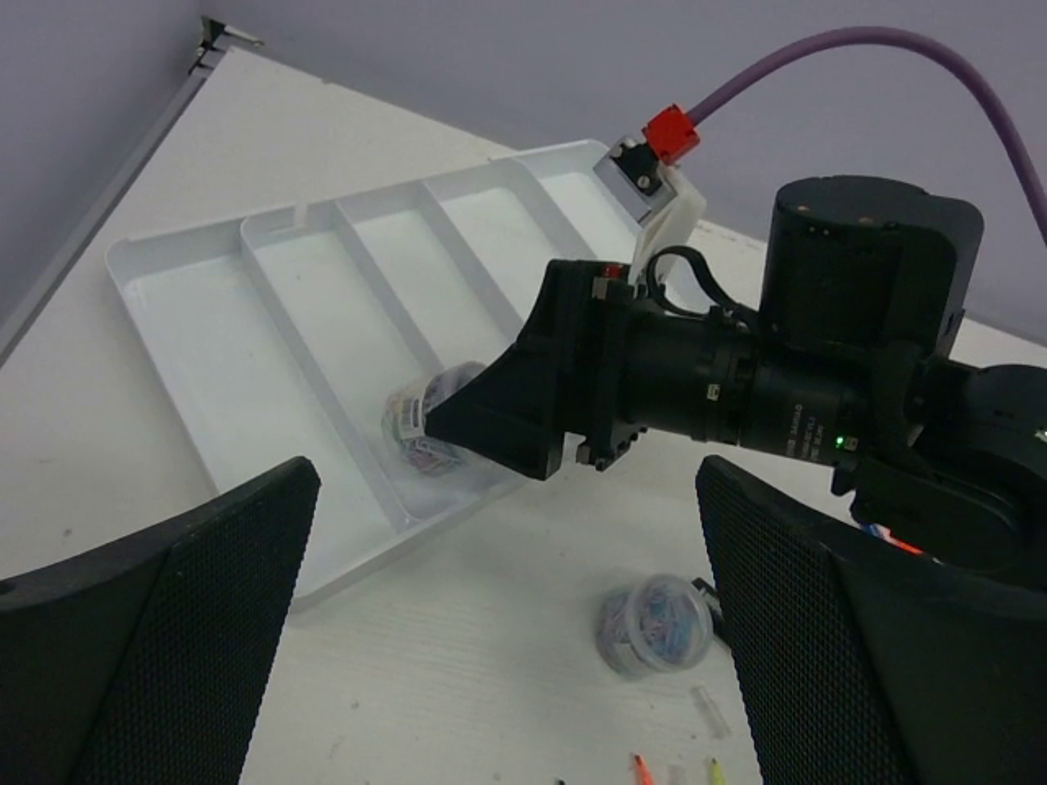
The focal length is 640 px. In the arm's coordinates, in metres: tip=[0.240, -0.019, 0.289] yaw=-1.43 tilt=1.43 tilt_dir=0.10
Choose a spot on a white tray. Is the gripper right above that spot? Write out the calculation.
White tray: at (282, 319)
Spot straight below the gripper: (370, 692)
Error right in the image: about -0.097 m
Error up in the image: about 0.236 m
Image right, in the arm's axes = (cos(yaw), sin(yaw)) = (cos(-1.43), sin(-1.43)) = (0.140, -0.990)
Image up, in the arm's axes = (-sin(yaw), cos(yaw)) = (0.990, 0.140)
Move = error right * image right + error up * image up = -0.097 * (0.140, -0.990) + 0.236 * (0.990, 0.140) = (0.220, 0.129) m
New position = tip + move = (0.240, -0.019) + (0.220, 0.129) = (0.460, 0.110) m
Length of the move = sqrt(0.220^2 + 0.129^2) = 0.255 m
Lined up (within 0.02 m)? 0.255 >= 0.02, so no
